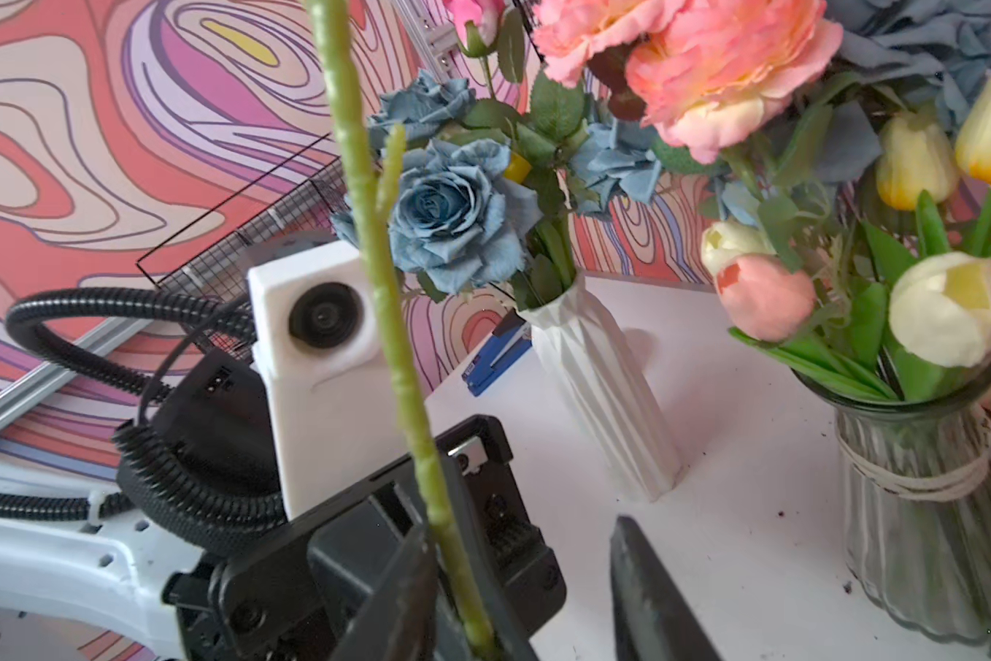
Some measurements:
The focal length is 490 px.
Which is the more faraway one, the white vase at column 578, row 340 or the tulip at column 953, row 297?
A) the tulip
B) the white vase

B) the white vase

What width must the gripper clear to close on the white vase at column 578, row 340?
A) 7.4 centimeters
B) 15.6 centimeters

A) 7.4 centimeters

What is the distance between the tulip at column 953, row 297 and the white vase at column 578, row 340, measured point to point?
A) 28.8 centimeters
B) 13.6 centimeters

A) 28.8 centimeters

